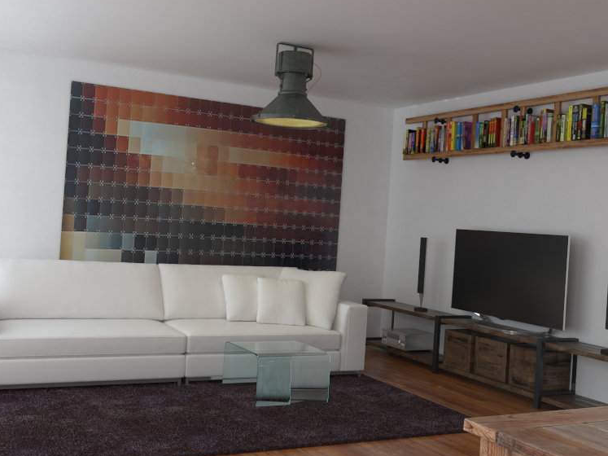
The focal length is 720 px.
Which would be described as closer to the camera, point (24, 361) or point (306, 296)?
point (24, 361)

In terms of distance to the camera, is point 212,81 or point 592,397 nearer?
point 592,397

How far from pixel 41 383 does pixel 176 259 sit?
2.10m

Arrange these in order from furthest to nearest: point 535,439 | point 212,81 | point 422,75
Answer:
1. point 212,81
2. point 422,75
3. point 535,439

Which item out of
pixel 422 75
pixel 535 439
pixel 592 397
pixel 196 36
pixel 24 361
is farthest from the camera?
pixel 422 75

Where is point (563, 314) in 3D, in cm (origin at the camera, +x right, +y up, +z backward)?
(191, -64, -542)

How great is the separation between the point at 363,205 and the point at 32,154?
3.35 meters

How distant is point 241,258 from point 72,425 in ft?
10.1

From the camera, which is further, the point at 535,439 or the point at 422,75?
the point at 422,75

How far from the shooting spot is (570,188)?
5655mm

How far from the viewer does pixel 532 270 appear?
224 inches

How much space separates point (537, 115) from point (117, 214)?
3.66 metres

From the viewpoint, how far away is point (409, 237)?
24.2ft

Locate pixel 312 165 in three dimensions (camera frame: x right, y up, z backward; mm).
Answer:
(80, 626, -7246)

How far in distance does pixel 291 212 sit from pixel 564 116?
273 cm

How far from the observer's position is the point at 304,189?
7.21 m

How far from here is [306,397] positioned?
193 inches

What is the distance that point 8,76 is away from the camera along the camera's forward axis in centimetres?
583

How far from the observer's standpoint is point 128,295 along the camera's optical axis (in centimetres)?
552

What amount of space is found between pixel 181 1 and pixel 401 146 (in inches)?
150

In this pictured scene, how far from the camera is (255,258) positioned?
6.98 m

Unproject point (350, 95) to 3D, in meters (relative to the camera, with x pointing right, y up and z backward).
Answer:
(0.45, 1.30, -7.07)

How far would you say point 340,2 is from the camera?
4.09 metres
